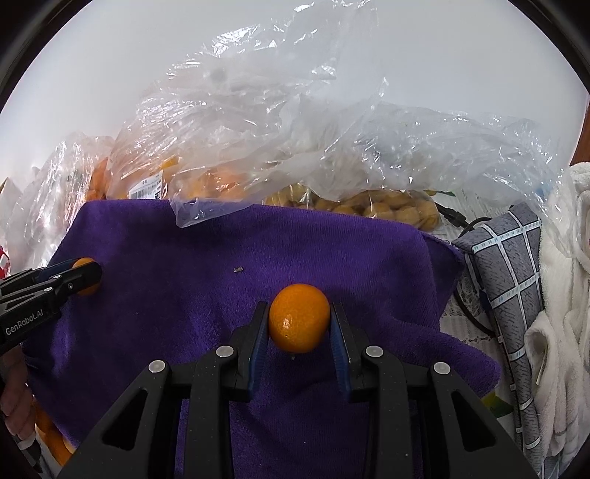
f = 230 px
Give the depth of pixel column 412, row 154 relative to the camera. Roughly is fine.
about 11 centimeters
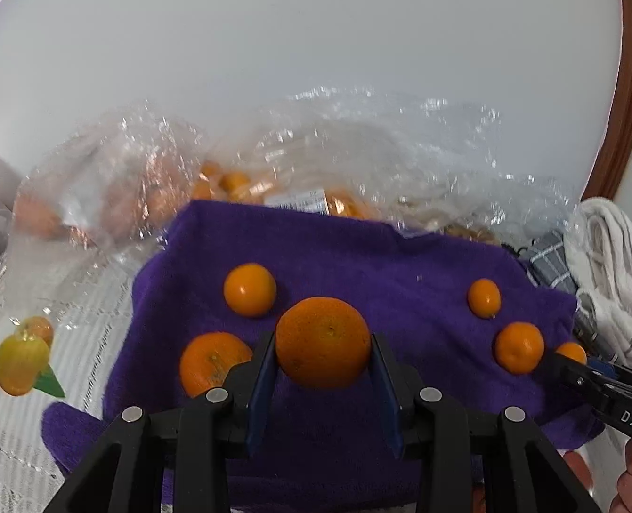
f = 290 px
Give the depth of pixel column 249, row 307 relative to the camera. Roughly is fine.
about 17 centimeters
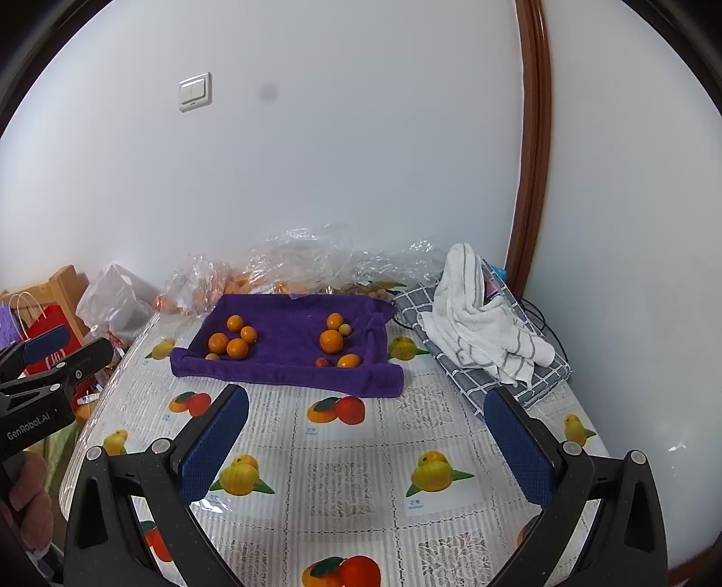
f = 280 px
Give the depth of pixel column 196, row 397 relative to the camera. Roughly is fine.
about 38 centimeters
